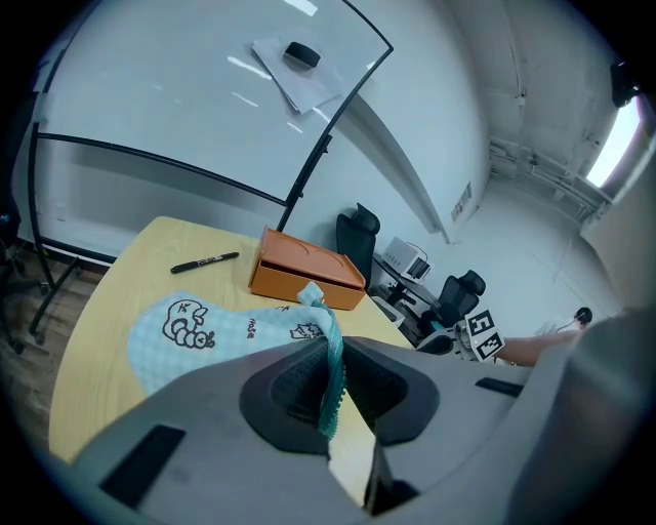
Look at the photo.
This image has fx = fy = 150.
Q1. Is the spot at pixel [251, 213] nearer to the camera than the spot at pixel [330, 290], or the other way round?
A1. the spot at pixel [330, 290]

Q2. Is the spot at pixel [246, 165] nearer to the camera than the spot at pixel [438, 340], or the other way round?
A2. the spot at pixel [438, 340]

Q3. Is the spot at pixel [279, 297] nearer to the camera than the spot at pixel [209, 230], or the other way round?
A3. the spot at pixel [279, 297]

